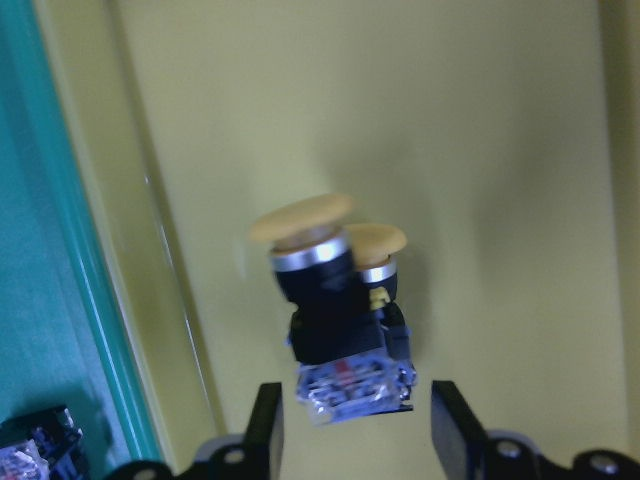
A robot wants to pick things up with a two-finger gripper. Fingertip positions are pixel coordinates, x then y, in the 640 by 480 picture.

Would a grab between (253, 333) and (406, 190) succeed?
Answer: Yes

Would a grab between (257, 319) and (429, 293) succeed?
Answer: Yes

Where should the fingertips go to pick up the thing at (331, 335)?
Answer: [[265, 326], [424, 280]]

